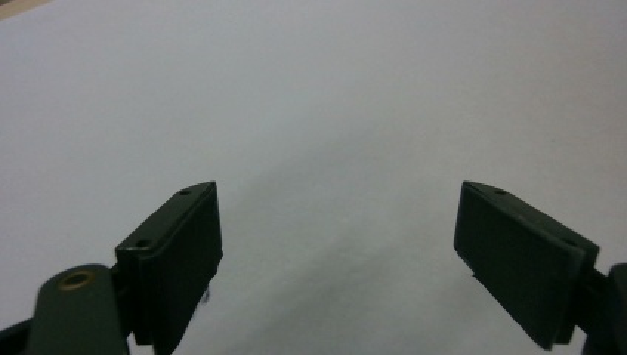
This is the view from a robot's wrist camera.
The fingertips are 3.4cm off the table.
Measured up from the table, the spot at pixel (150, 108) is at 0.0cm.
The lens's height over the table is 13.3cm.
